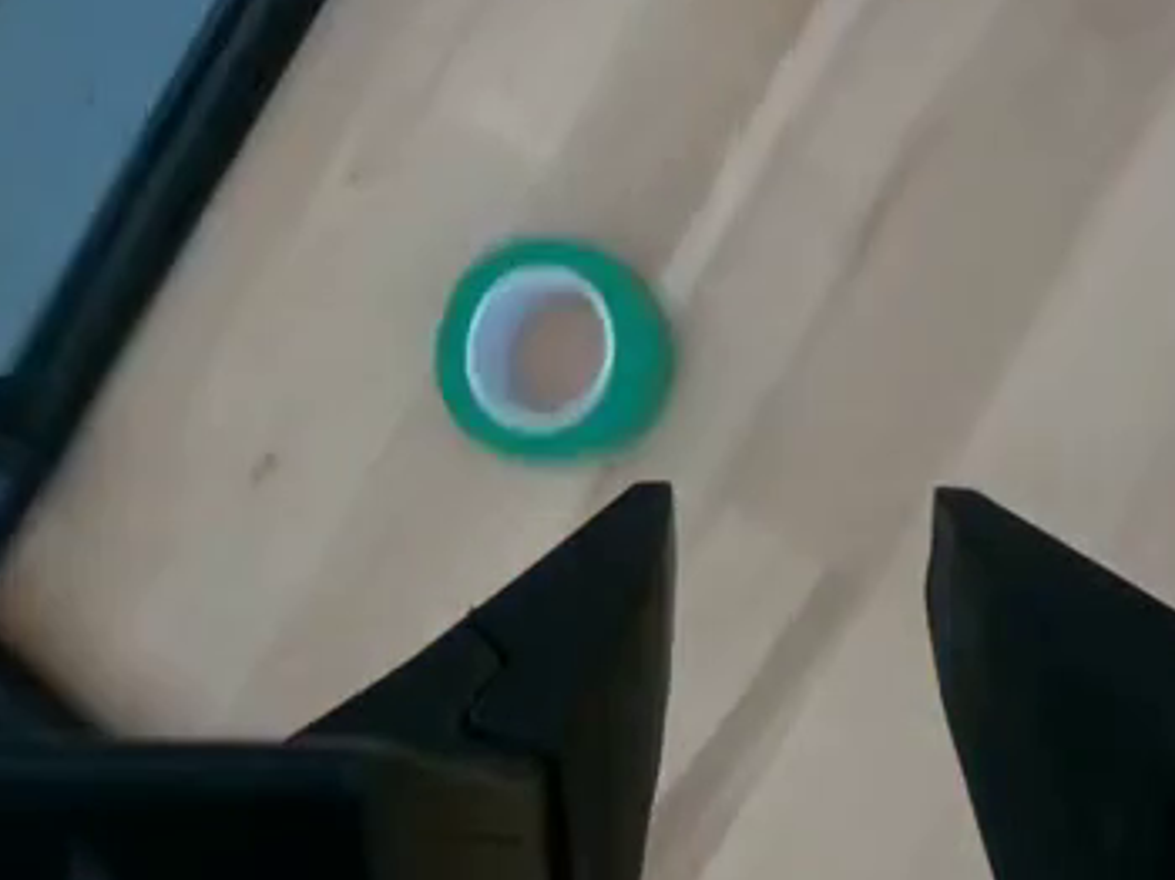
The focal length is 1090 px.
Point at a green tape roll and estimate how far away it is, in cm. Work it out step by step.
Pixel: (538, 270)
Opposite edges: (438, 349), (669, 349)
Size in the image = 669 - 438 = 231 px
True size ≈ 6.3 cm
Distance from the camera = focal length · true size / size in the image = 1090 · 6.3 / 231 = 29.7 cm
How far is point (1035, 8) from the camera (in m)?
0.291
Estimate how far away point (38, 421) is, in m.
0.343
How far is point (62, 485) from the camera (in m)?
0.349
